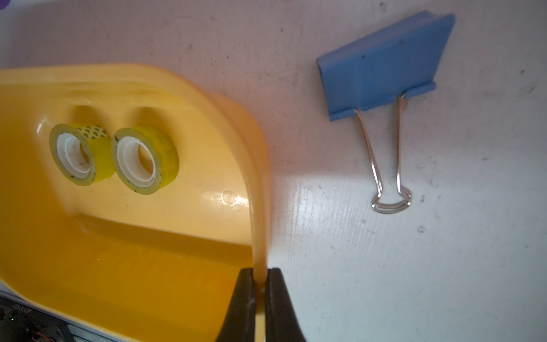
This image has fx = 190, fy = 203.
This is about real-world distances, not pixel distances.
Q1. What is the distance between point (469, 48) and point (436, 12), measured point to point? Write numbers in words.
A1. One inch.

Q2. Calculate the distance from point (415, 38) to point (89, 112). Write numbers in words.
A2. Eight inches.

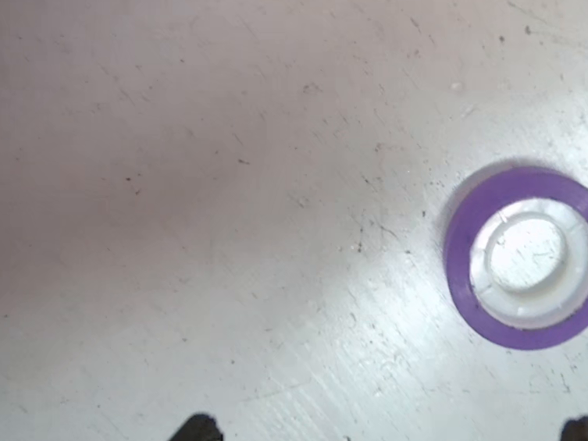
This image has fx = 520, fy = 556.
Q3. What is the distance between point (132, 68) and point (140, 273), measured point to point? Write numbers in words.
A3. Two inches.

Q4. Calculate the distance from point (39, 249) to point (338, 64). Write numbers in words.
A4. Four inches.

